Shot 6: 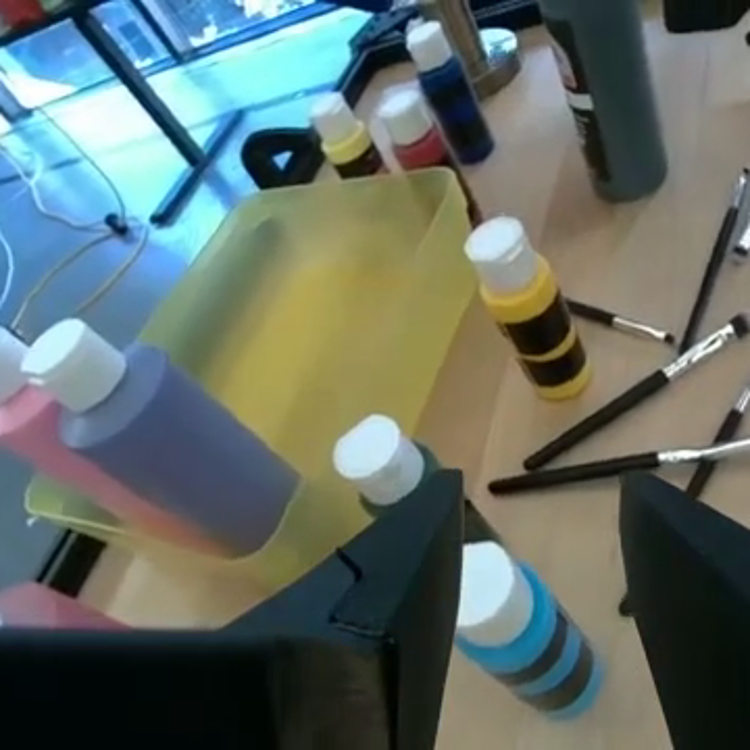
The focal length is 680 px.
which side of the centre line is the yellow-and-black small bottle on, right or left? right
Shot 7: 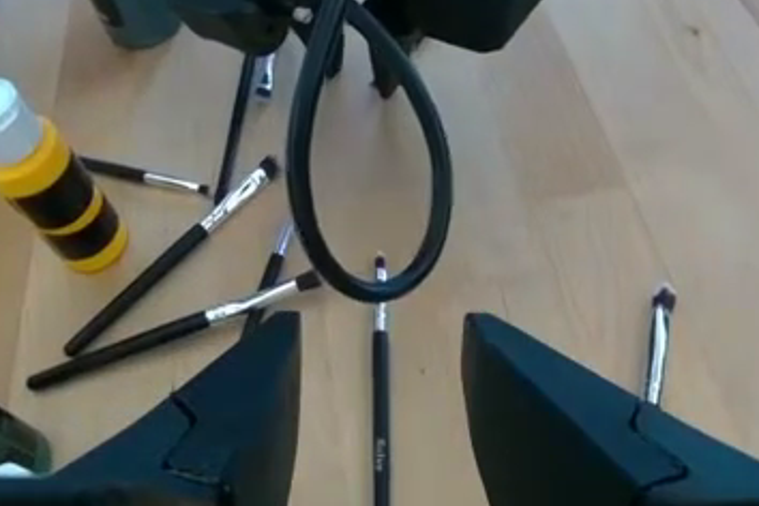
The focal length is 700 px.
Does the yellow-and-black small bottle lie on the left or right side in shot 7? left
